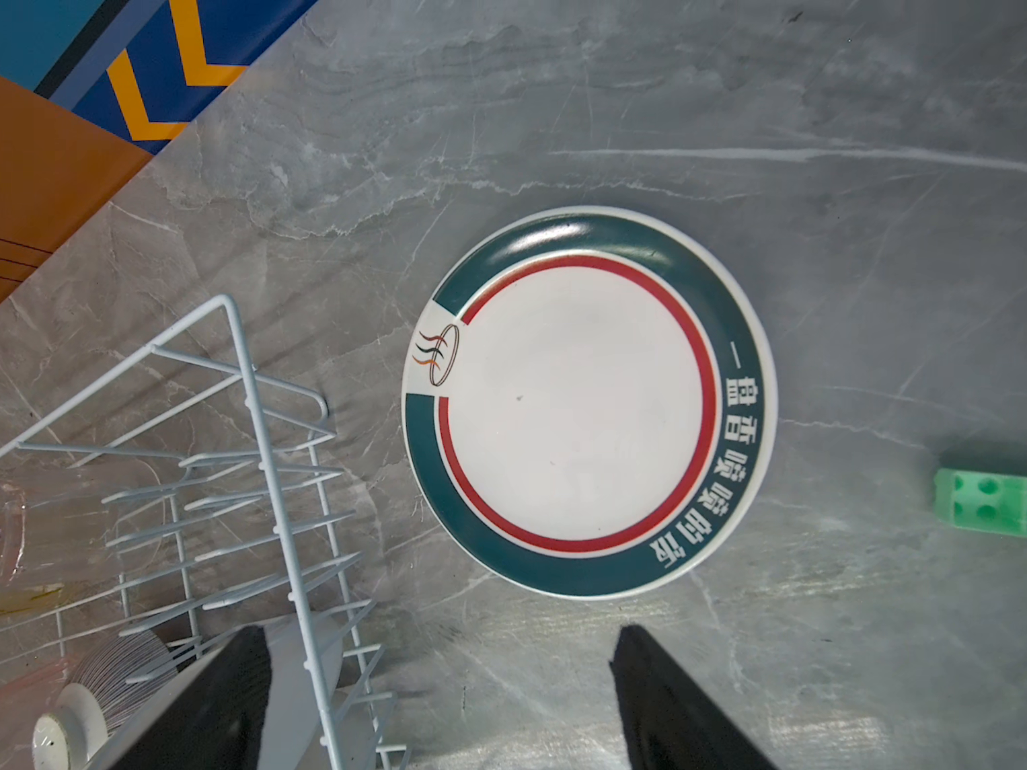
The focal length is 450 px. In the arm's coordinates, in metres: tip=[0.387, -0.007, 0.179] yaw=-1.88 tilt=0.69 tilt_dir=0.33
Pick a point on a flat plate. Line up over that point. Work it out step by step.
Flat plate: pixel (580, 405)
Spot straight below the gripper: (576, 514)
Gap right in the image ≈ 0.002 m
Gap up in the image ≈ 0.053 m
Image right, in the arm's axes = (cos(yaw), sin(yaw)) = (cos(-1.88), sin(-1.88)) = (-0.304, -0.953)
Image up, in the arm's axes = (-sin(yaw), cos(yaw)) = (0.953, -0.304)
Move = gap right · image right + gap up · image up = 0.002 · (-0.304, -0.953) + 0.053 · (0.953, -0.304) = (0.050, -0.018) m
New position = tip + move = (0.387, -0.007) + (0.050, -0.018) = (0.437, -0.025) m
Length of the move = √(0.050² + (-0.018)²) = 0.053 m
Already lined up (within 0.02 m)? 0.053 ≥ 0.02, so no
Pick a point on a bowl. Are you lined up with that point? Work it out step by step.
Bowl: pixel (126, 672)
Spot straight below the gripper: (576, 514)
Gap right in the image ≈ -0.305 m
Gap up in the image ≈ -0.119 m
Image right, in the arm's axes = (cos(yaw), sin(yaw)) = (cos(-1.88), sin(-1.88)) = (-0.304, -0.953)
Image up, in the arm's axes = (-sin(yaw), cos(yaw)) = (0.953, -0.304)
Move = gap right · image right + gap up · image up = -0.305 · (-0.304, -0.953) + (-0.119) · (0.953, -0.304) = (-0.021, 0.327) m
New position = tip + move = (0.387, -0.007) + (-0.021, 0.327) = (0.366, 0.320) m
Length of the move = √((-0.021)² + 0.327²) = 0.328 m
Lined up (within 0.02 m)? 0.328 ≥ 0.02, so no
